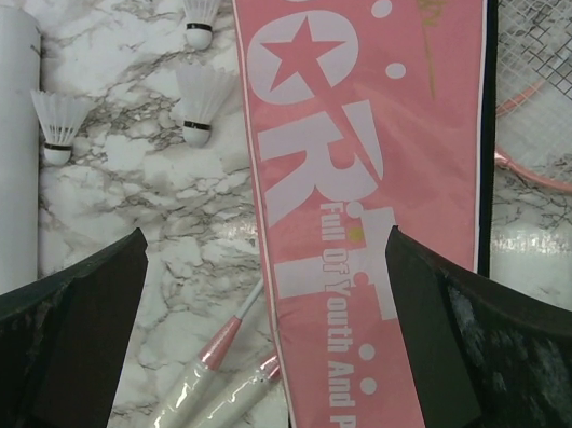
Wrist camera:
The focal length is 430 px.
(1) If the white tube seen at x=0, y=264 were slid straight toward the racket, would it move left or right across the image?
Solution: right
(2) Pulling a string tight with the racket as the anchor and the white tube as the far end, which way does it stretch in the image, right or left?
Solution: left
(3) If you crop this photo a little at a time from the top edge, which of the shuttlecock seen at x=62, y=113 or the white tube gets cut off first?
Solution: the shuttlecock
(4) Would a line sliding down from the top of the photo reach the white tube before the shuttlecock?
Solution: no
